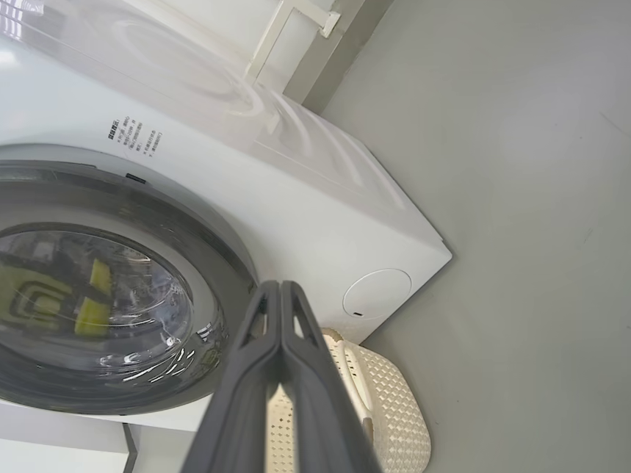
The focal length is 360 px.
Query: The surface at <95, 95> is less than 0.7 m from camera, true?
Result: Yes.
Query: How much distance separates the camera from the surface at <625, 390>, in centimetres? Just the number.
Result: 35.1
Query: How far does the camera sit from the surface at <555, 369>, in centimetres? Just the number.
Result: 40.6
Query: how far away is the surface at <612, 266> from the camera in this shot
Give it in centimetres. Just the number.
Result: 39.5
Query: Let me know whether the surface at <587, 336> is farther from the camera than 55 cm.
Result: No.
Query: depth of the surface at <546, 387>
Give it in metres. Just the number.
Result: 0.407
